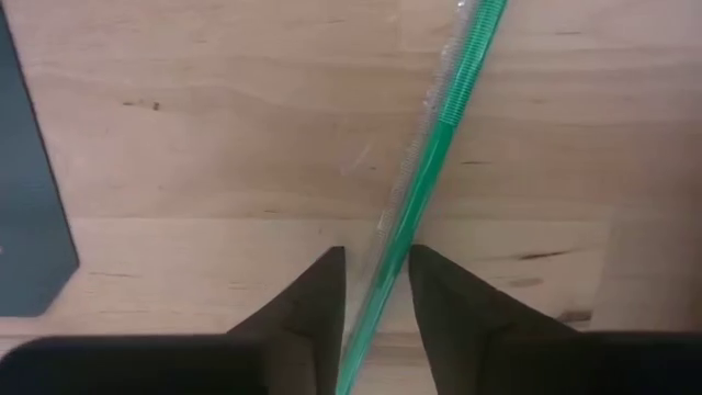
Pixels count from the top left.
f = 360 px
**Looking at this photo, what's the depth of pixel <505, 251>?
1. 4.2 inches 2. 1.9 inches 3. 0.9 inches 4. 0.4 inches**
1

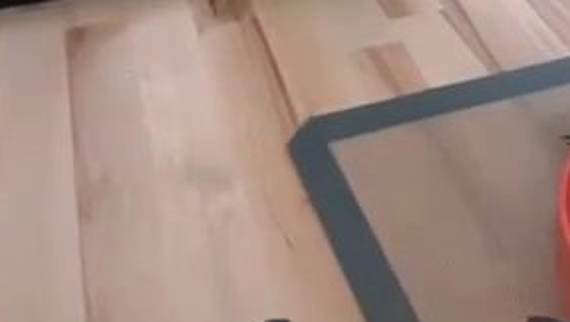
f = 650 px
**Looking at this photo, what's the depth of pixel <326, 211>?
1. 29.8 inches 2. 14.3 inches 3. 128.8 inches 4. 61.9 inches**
2

